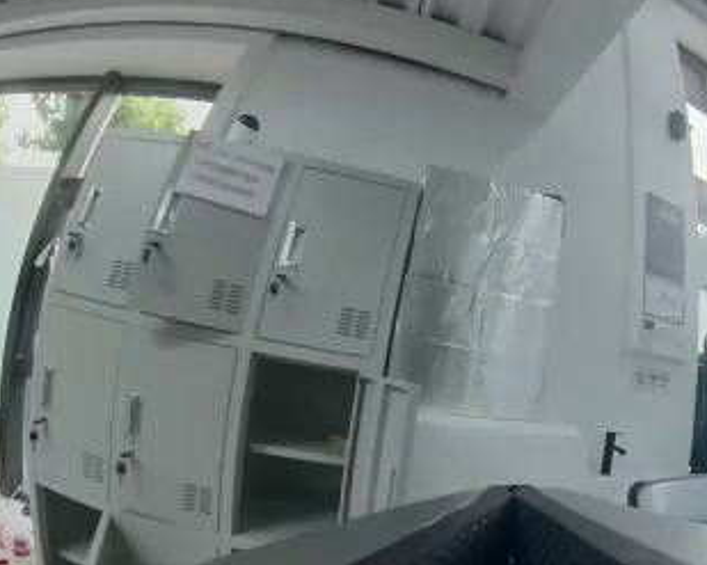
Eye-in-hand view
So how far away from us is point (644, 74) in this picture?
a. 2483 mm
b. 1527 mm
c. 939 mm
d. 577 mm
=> b
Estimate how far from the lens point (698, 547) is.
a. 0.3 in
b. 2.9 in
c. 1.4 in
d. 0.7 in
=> c
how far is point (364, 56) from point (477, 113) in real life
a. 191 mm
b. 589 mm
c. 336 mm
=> b
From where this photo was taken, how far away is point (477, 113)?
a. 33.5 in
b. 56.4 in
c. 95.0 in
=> b
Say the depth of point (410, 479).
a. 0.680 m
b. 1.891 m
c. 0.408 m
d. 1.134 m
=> a
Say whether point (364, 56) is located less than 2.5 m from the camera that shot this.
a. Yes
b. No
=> a
